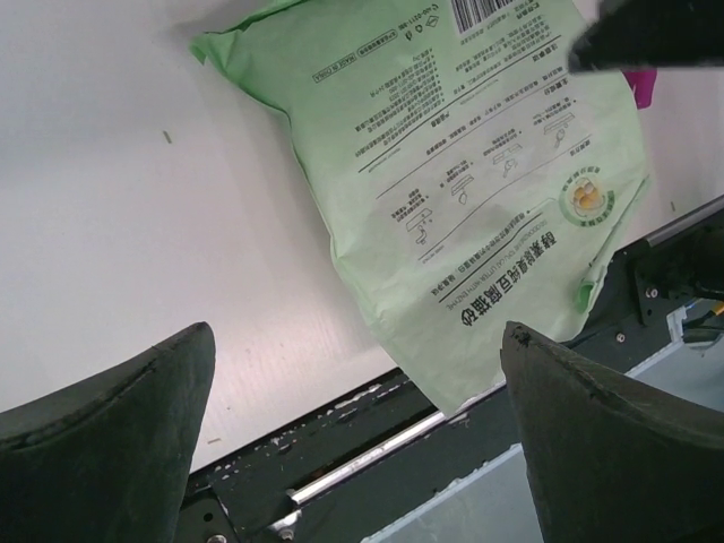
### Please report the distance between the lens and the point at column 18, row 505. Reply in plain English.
Looking through the camera, the point at column 18, row 505 is about 6.4 centimeters away.

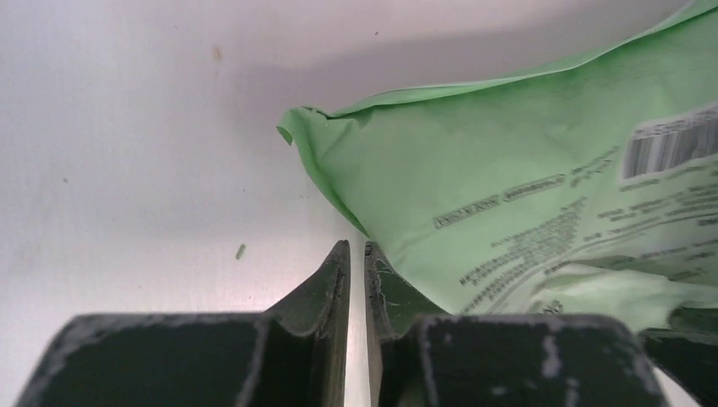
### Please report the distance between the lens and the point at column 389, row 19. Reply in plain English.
Looking through the camera, the point at column 389, row 19 is about 17.4 centimeters away.

